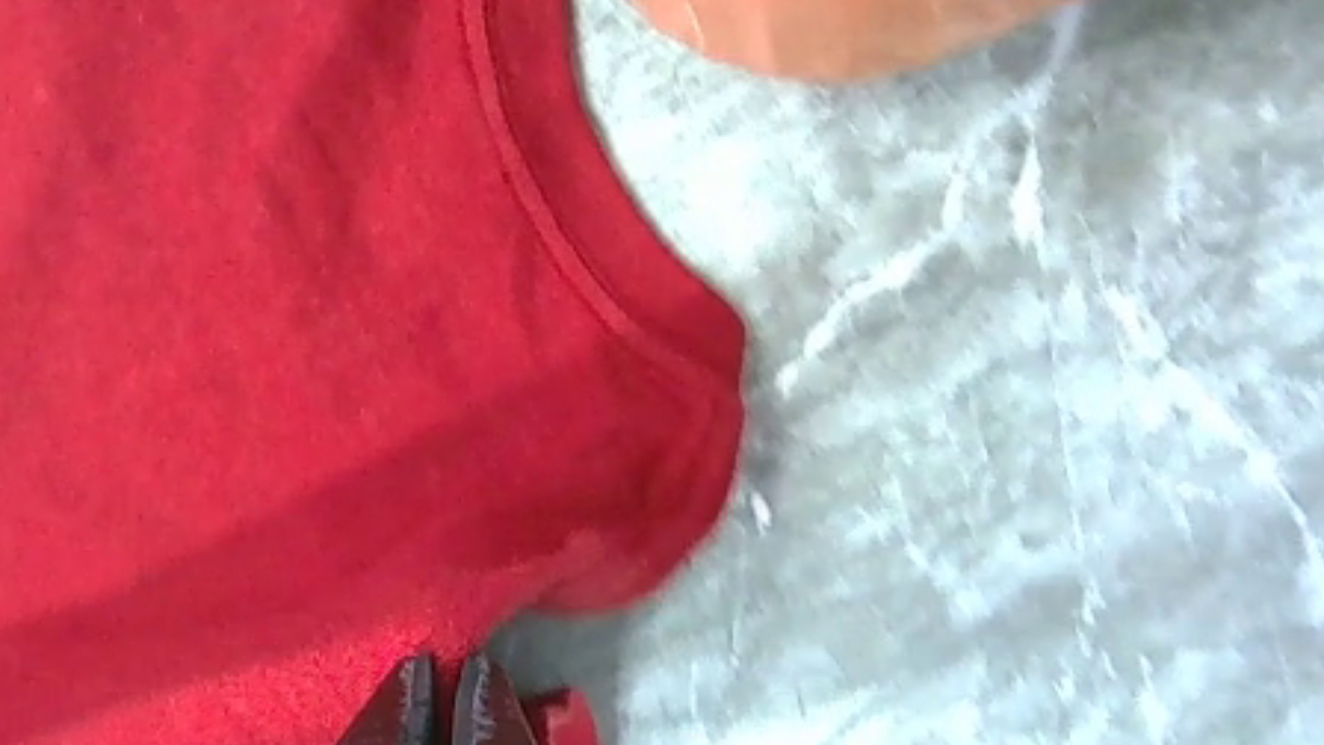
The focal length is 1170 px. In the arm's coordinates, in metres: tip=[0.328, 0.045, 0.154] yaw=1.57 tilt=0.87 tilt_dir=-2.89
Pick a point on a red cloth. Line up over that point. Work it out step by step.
Red cloth: at (101, 305)
Spot straight below the gripper: (639, 598)
Error right in the image ≈ -0.151 m
Error up in the image ≈ 0.078 m
Image right, in the arm's axes = (cos(yaw), sin(yaw)) = (cos(1.57), sin(1.57)) = (0.001, 1.000)
Image up, in the arm's axes = (-sin(yaw), cos(yaw)) = (-1.000, 0.001)
Move = error right × image right + error up × image up = -0.151 × (0.001, 1.000) + 0.078 × (-1.000, 0.001) = (-0.078, -0.151) m
New position = tip + move = (0.328, 0.045) + (-0.078, -0.151) = (0.250, -0.106) m
Length of the move = √((-0.078)² + (-0.151)²) = 0.170 m
Lined up before the move (within 0.02 m)? 0.170 ≥ 0.02, so no
